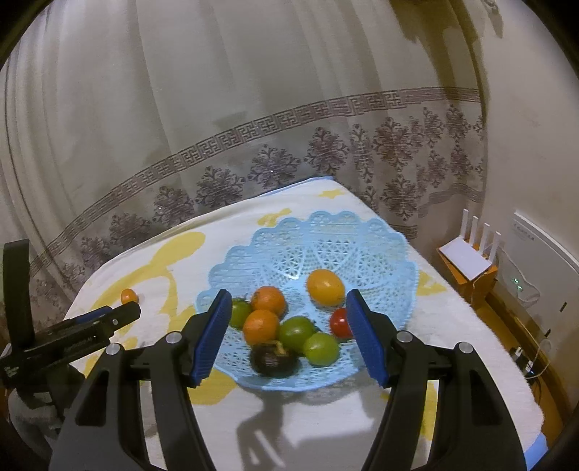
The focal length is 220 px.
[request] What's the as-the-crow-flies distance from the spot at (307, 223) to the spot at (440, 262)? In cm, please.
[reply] About 80.2 centimeters.
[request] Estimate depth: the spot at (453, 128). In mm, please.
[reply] Somewhere near 582 millimeters.
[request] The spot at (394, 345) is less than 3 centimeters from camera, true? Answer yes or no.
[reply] no
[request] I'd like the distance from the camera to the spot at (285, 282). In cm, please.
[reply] Around 27.4 centimeters.
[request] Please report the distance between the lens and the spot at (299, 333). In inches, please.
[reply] 6.8 inches or so.
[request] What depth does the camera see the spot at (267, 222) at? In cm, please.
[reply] 39.8 centimeters from the camera.
